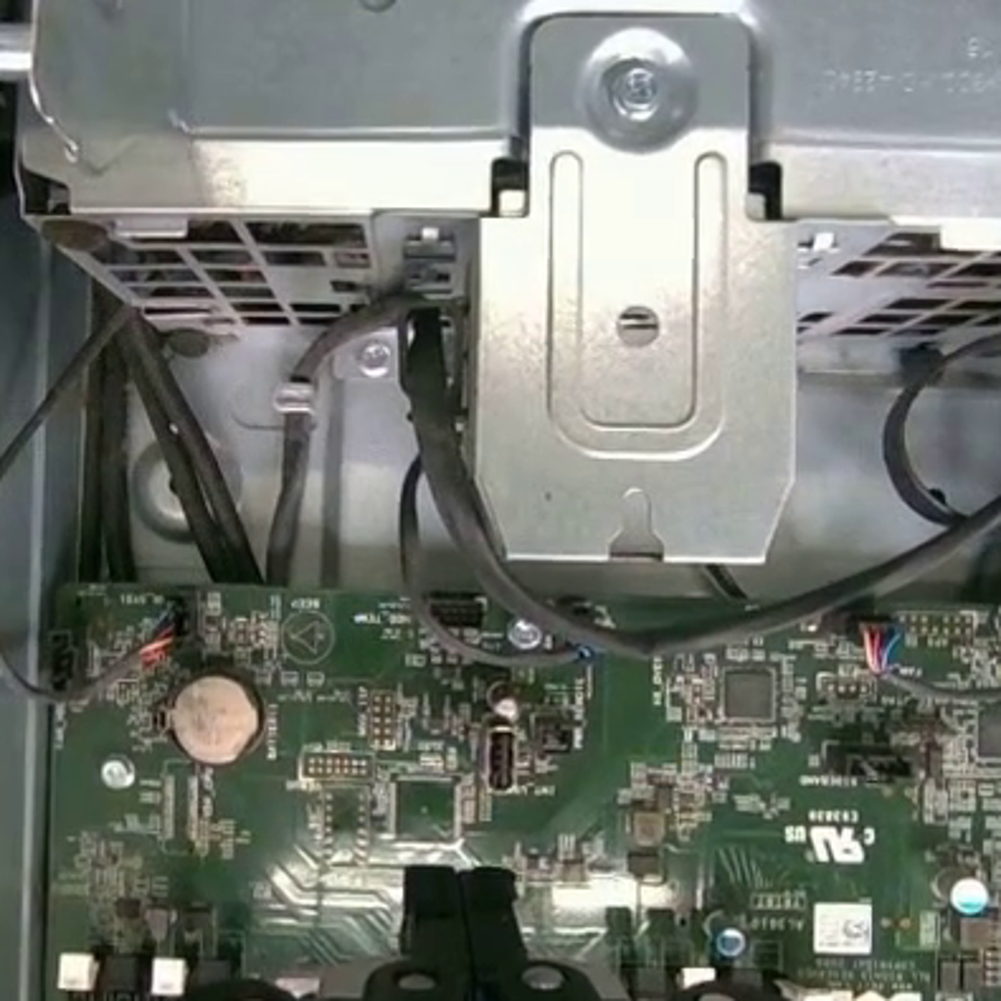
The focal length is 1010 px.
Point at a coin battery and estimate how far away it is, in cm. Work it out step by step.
Position in the image: (214, 710)
Endpoints: (183, 750), (249, 684)
Apparent span = √((249 − 183)² + (750 − 684)²) = 93 px
Actual span ≈ 2.2 cm
Distance from the camera = focal length × actual span ÷ apparent span = 1010 × 2.2 ÷ 93 = 23.9 cm
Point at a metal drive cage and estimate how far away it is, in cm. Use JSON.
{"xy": [644, 274], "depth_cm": 15.2}
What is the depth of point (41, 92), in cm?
9.8
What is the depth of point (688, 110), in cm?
15.2
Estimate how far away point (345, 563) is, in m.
0.249
